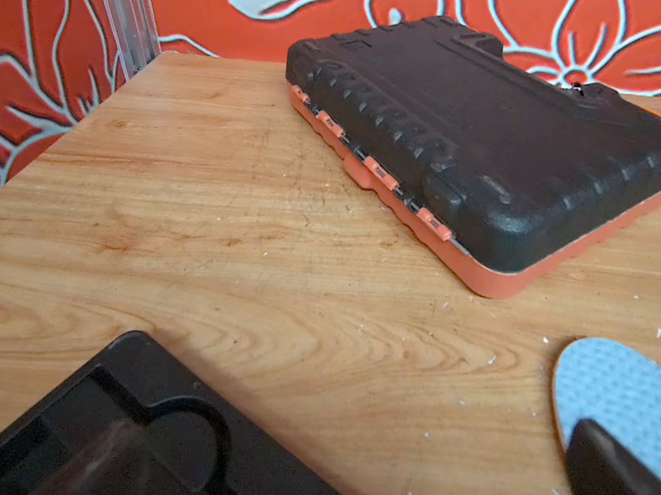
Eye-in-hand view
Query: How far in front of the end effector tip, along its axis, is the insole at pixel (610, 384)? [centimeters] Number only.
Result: 8.1
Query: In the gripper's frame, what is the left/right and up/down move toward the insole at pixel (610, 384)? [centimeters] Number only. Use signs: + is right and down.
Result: [+12.0, +7.7]
